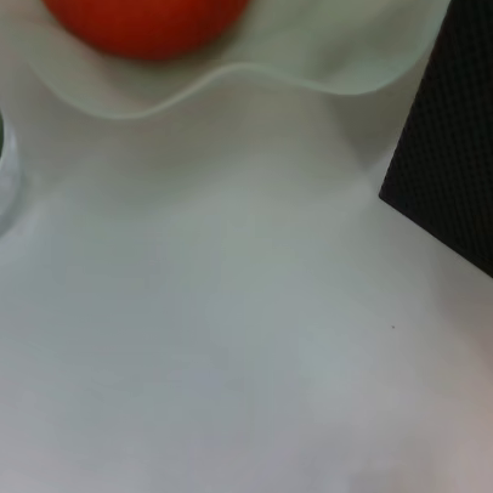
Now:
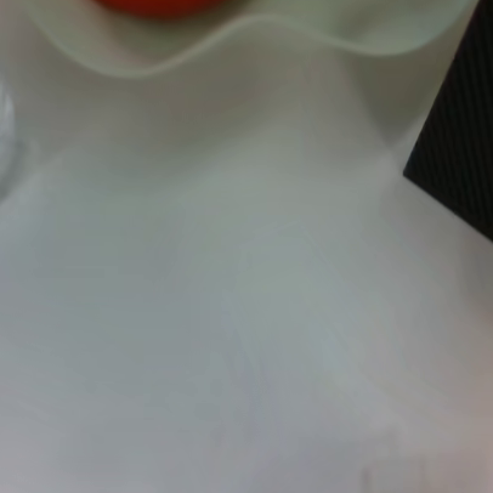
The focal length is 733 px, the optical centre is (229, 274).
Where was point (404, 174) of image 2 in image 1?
[380, 196]
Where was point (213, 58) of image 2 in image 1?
[200, 94]
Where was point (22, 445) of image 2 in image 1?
[31, 456]
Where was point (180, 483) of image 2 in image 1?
[178, 489]
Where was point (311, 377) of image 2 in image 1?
[296, 387]
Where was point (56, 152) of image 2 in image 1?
[57, 185]
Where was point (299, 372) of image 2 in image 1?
[285, 383]
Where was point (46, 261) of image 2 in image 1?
[50, 286]
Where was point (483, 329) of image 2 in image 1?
[454, 339]
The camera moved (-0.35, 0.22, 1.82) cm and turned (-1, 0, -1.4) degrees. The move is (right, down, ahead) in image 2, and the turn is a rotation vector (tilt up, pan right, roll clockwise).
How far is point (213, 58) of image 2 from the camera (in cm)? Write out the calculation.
Same point in image 1: (200, 94)
Lens distortion: small
With the camera's turn undone = (200, 94) rotated by (1, 0, 1.4) degrees = (204, 80)
Shift in y = 80 - 58 = 22 px
Pixels from centre = 80 - 274 = -194 px
Depth = (focal length · move down - pixels from centre · move ahead) / shift = (733 · 0.22 - (-194) · 1.82) / 22 = (161.26 - (-353.08)) / 22 = 514.34 / 22 = 23.4 cm
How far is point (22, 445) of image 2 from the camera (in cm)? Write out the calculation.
Same point in image 1: (31, 456)
Lens distortion: small
With the camera's turn undone = (31, 456) rotated by (1, 0, 1.4) degrees = (28, 438)
Shift in y = 438 - 445 = -7 px, too small to triangulate
Depth by eye ≈ 20.3 cm
